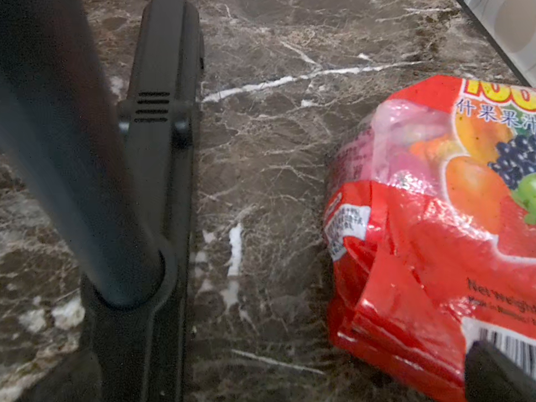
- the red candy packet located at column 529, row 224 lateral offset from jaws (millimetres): right by 104
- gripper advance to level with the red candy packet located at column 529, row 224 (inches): 2.6
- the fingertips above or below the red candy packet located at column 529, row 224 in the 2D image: below
